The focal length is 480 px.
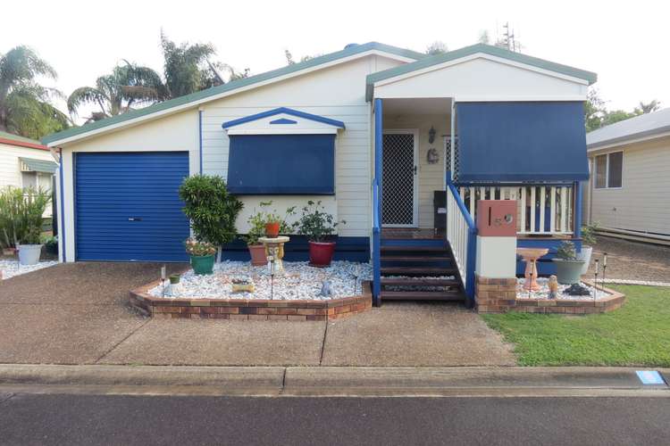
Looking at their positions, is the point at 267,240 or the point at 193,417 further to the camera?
the point at 267,240

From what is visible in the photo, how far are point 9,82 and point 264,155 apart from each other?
2213cm

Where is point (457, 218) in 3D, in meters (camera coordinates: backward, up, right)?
(-6.95, 0.06, 1.77)

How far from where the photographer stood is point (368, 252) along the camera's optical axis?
906 centimetres

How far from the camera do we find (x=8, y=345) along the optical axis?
500 cm

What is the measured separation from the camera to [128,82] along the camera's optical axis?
25.8 m

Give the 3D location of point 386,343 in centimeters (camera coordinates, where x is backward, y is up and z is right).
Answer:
(-503, -126, 54)

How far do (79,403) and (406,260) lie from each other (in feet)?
15.3

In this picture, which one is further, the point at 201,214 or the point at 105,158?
the point at 105,158

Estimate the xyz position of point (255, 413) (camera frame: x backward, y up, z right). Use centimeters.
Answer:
(-365, -144, -60)

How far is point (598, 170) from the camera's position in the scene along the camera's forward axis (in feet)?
51.0

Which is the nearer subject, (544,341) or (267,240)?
(544,341)

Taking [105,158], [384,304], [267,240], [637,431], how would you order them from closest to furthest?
[637,431] → [384,304] → [267,240] → [105,158]

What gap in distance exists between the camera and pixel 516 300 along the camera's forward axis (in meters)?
6.07

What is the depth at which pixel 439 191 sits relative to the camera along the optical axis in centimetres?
930

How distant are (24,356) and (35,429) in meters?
1.60

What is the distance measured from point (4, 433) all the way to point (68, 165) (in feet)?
24.5

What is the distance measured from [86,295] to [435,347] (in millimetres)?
5169

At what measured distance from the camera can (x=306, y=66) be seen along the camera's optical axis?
8.89m

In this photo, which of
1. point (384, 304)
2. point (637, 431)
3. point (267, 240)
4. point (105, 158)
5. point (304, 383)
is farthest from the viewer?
point (105, 158)

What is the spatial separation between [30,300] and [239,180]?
11.9ft

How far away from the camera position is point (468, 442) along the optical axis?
3.22m

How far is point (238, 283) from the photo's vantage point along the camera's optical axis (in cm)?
650
